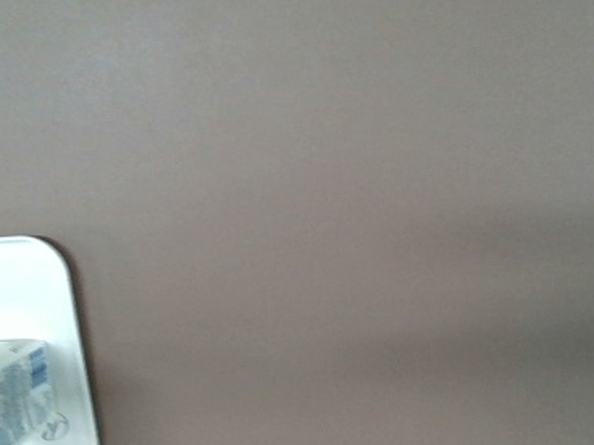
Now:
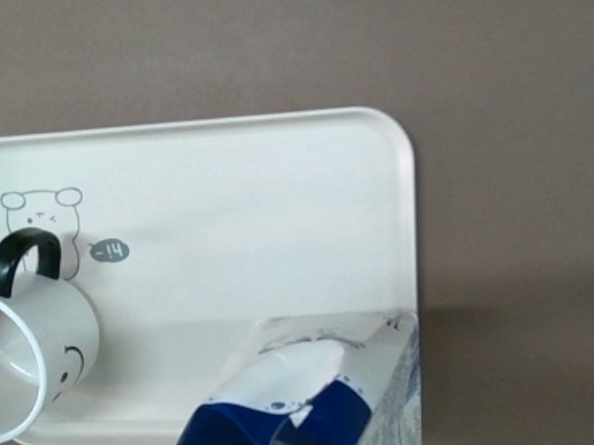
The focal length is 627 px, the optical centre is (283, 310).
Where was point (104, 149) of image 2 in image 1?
out of view
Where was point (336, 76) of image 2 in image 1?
[9, 209]
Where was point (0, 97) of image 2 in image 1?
out of view
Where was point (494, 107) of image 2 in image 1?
[123, 233]
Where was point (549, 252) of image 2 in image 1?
[177, 338]
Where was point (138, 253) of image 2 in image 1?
out of view
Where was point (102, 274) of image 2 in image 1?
out of view
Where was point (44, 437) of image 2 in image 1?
out of view
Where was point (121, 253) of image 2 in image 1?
out of view
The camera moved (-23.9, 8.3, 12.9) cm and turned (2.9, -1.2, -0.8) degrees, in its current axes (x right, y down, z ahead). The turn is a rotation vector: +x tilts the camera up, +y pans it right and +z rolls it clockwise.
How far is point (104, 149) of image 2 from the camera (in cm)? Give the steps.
Same point in image 1: out of view, so can't triangulate
Depth ~ 40.5 cm
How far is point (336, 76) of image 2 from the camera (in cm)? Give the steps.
Same point in image 1: (9, 209)
Lens distortion: small
Corrected for the turn = (9, 209) rotated by (-2.9, 1.2, 0.8) degrees = (28, 238)
Parallax in x = 28 - 336 = -308 px
Pixels from centre = 28 - 283 = -255 px
Depth = (focal length * move right - pixels from centre * move ahead) / parallax = (627 * (-23.9) - (-255) * 12.9) / (-308) = (-14985.3 - (-3289.5)) / (-308) = -11695.8 / (-308) = 38.0 cm
